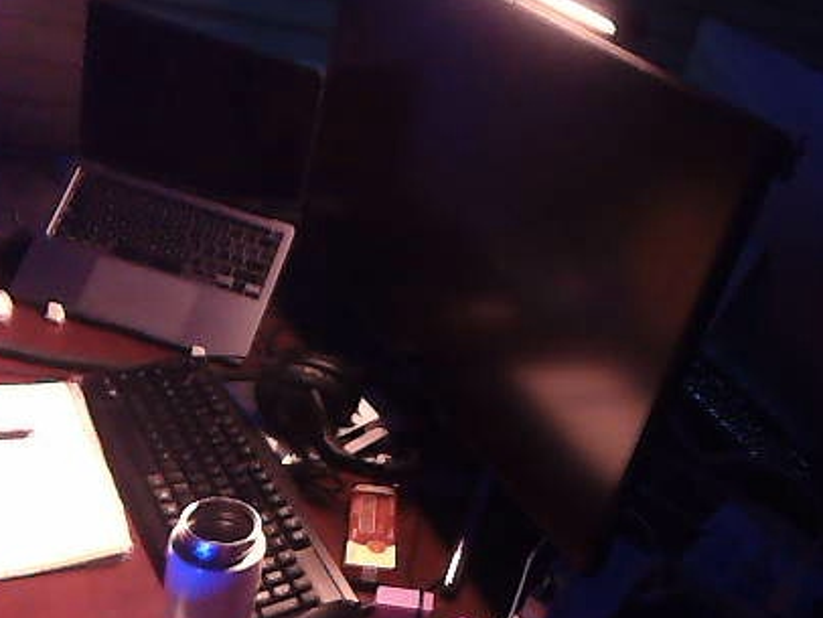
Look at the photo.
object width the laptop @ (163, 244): 302 mm
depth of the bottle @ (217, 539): 693 mm
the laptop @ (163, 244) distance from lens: 1248 mm
